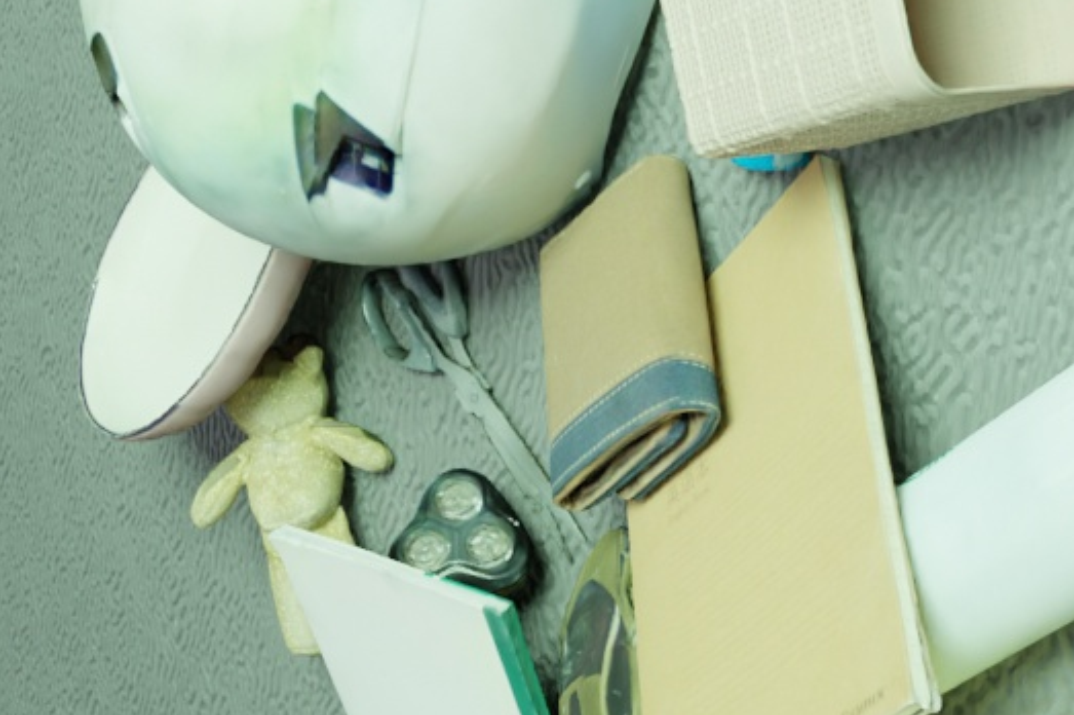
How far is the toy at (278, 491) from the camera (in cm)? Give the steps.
Edges: (313, 345), (296, 653)
Actual size across the line of sight ≈ 14.9 cm
Apparent size = √((313 − 296)² + (653 − 345)²) = 308 px
Focal length ≈ 1880 px
Depth = focal length × actual size ÷ apparent size = 1880 × 14.9 ÷ 308 = 90.9 cm
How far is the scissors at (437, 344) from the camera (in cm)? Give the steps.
Edges: (433, 264), (576, 564)
Actual size across the line of sight ≈ 14.8 cm
Apparent size = √((576 − 433)² + (564 − 264)²) = 332 px
Depth = focal length × actual size ÷ apparent size = 1880 × 14.8 ÷ 332 = 83.8 cm
